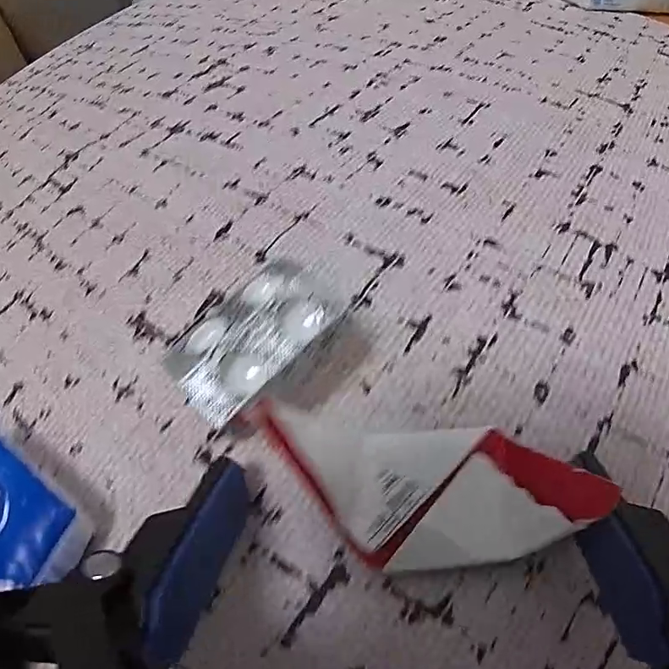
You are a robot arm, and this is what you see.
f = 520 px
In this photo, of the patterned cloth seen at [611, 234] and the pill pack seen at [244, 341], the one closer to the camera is the pill pack.
